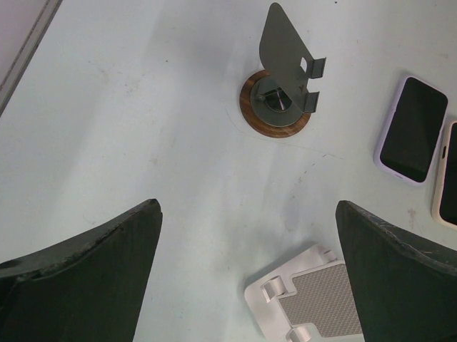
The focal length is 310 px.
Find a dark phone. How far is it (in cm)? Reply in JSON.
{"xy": [418, 120], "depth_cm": 41.7}
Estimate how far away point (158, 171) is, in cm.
34.9
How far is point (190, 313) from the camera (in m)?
0.322
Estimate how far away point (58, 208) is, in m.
0.321
